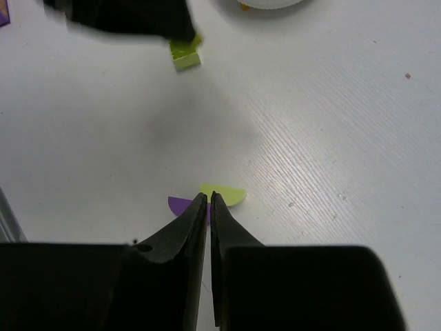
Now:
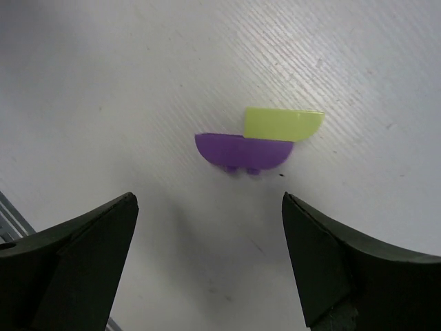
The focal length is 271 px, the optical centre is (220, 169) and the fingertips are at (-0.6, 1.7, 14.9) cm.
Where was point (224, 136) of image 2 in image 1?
[186, 199]
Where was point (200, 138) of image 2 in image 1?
[171, 198]
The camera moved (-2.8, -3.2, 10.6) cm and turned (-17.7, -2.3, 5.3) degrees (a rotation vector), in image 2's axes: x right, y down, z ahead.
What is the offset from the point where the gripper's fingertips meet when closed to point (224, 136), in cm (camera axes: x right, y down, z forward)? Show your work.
In image 1: (186, 199)
Lens distortion: small
Without the rotation = (186, 199) rotated by (17.7, 2.3, -5.3) degrees = (196, 117)
Parallax in x = 196 − 224 = -28 px
Pixels from centre = 196 − 220 = -24 px
Depth = (focal length × move right − pixels from centre × move ahead) / parallax = (271 × (-2.8) − (-24) × 10.6) / (-28) = (-758.8 − (-254.4)) / (-28) = -504.4 / (-28) = 18.0 cm
Right of the camera = (x − centre x) × depth / focal length = (224 − 220) × 18.0 / 271 = 0.3 cm
Down from the camera = (y − centre y) × depth / focal length = (136 − 169) × 18.0 / 271 = -2.2 cm
Offset = (right, down, depth) − fingertips = (0.3, -2.2, 18.0) − (-0.6, 1.7, 14.9) = (0.9, -3.9, 3.1) cm
Between the fingers? no
